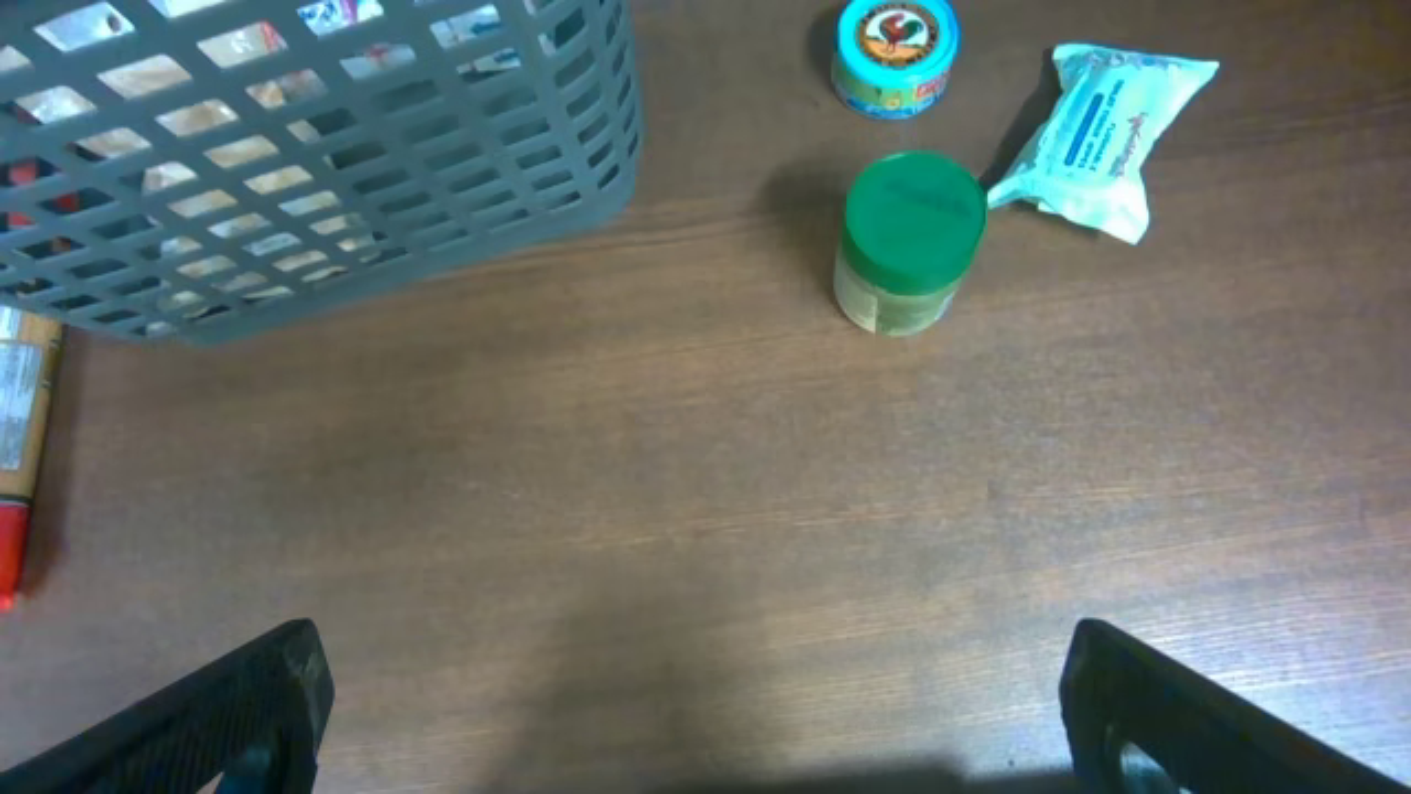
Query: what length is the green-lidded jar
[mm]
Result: approx. 95mm
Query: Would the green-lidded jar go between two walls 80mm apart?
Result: yep
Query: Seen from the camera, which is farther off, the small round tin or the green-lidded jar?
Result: the small round tin
